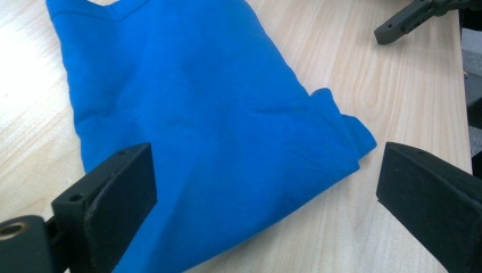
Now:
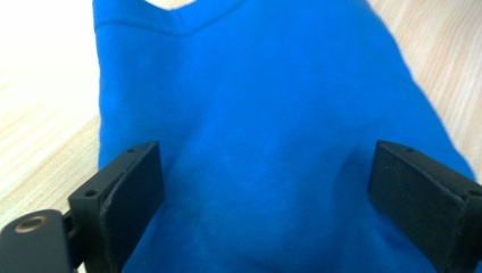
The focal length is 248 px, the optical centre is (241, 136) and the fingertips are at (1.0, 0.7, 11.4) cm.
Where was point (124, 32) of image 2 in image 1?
[74, 19]
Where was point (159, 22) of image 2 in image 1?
[98, 13]
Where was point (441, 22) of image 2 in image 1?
[287, 3]
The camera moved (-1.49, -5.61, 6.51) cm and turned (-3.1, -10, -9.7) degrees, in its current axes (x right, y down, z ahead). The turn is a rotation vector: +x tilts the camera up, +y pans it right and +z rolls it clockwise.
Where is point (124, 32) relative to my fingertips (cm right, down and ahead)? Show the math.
Same point in image 1: (74, 19)
Lens distortion: small
Without the rotation = (74, 19) rotated by (3.1, 10, 9.7) degrees = (148, -8)
Disparity in y = -8 - 32 = -40 px
Pixels from centre = -8 - 136 = -144 px
Depth = (focal length * move down - pixels from centre * move ahead) / disparity = (248 * (-5.61) - (-144) * 6.51) / (-40) = (-1391.28 - (-937.44)) / (-40) = -453.84 / (-40) = 11.3 cm
Right of the camera = (x - centre x) * depth / focal length = (124 - 241) * 11.3 / 248 = -5.3 cm
Down from the camera = (y - centre y) * depth / focal length = (32 - 136) * 11.3 / 248 = -4.7 cm
From the fingertips = (right, down, depth) - fingertips = (-5.3, -4.7, 11.3) - (1.0, 0.7, 11.4) = (-6.3, -5.4, -0.1) cm
Between the fingers? no
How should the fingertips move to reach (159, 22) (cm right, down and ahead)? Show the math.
Same point in image 1: (98, 13)
Lens distortion: small
Without the rotation = (98, 13) rotated by (3.1, 10, 9.7) degrees = (170, -12)
Disparity in y = -12 - 22 = -34 px
Pixels from centre = -12 - 136 = -148 px
Depth = (focal length * move down - pixels from centre * move ahead) / disparity = (248 * (-5.61) - (-148) * 6.51) / (-34) = (-1391.28 - (-963.48)) / (-34) = -427.8 / (-34) = 12.6 cm
Right of the camera = (x - centre x) * depth / focal length = (159 - 241) * 12.6 / 248 = -4.2 cm
Down from the camera = (y - centre y) * depth / focal length = (22 - 136) * 12.6 / 248 = -5.8 cm
From the fingertips = (right, down, depth) - fingertips = (-4.2, -5.8, 12.6) - (1.0, 0.7, 11.4) = (-5.2, -6.5, 1.2) cm
Between the fingers? no
